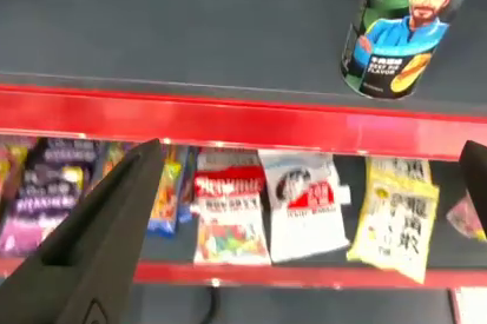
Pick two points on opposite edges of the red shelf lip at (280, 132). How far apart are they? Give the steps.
Real size ≈ 3.6 cm
Edges: (280, 148), (282, 105)
Size in pixels = √((282 - 280)² + (148 - 105)²) = 43 px
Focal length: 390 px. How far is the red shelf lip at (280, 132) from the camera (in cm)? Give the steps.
Depth = focal length × real size / size in pixels = 390 × 3.6 / 43 = 32.7 cm
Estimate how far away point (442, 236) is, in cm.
73.3
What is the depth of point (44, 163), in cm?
71.9
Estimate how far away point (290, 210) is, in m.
0.684
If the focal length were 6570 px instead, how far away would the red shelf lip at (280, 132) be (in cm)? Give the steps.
Depth = focal length × real size / size in pixels = 6570 × 3.6 / 43 = 550.0 cm
